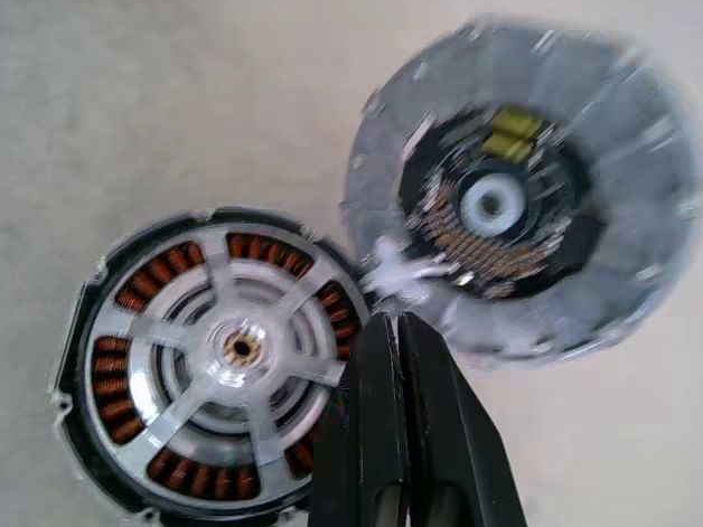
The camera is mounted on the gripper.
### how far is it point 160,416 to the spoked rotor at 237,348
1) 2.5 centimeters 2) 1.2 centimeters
1)

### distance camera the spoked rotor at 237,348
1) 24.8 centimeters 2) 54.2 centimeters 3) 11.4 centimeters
3)

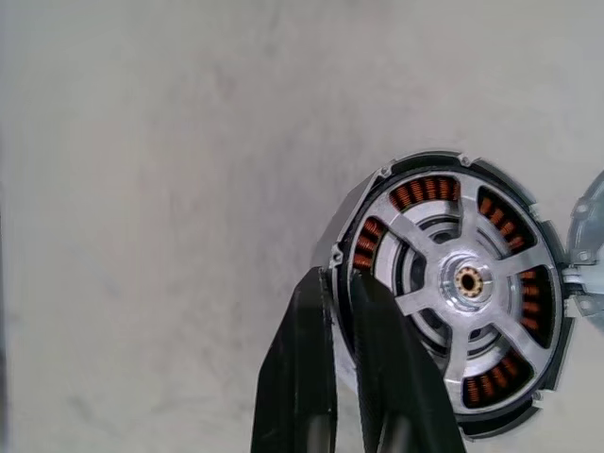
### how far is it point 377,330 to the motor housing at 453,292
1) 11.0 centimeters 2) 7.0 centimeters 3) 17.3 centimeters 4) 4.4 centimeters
4)

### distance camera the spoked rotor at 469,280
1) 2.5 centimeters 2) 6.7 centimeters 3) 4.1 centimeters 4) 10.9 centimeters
4)

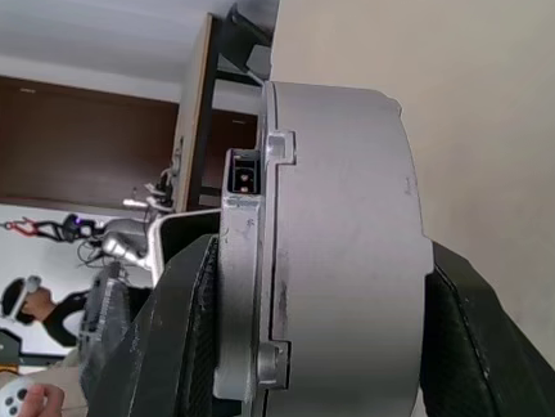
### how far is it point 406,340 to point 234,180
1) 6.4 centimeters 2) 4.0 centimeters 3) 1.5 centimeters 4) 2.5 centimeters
2)

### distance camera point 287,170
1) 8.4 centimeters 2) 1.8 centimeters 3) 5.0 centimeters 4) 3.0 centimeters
1)

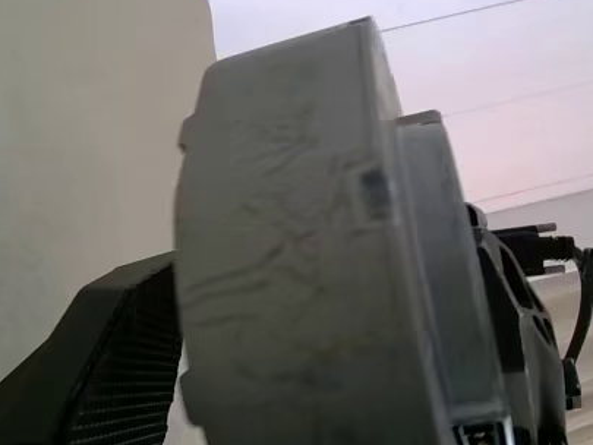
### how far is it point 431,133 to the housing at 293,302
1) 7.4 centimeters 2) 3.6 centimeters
2)

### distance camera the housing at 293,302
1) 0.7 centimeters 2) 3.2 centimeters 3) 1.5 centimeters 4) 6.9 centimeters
4)

